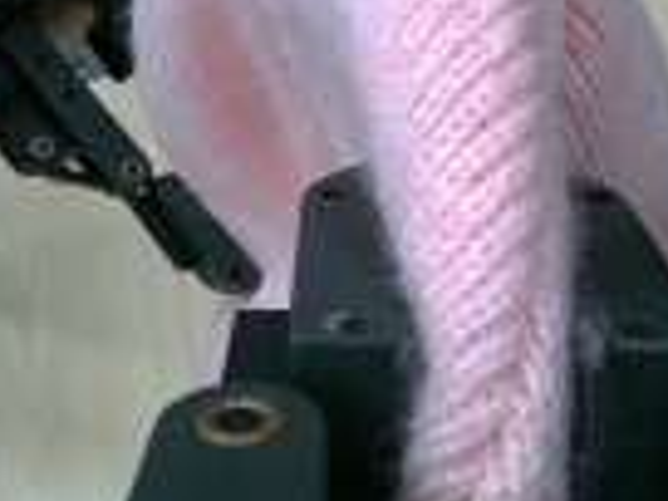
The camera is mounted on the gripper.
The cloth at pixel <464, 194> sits 0.079 metres from the camera.
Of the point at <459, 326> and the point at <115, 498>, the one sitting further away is the point at <115, 498>.
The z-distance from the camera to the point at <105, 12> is 0.271 metres.
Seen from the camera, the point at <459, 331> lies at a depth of 0.079 metres.
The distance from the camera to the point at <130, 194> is 0.262 metres.
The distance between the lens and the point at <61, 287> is 0.505 metres.
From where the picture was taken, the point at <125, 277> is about 0.502 metres away.
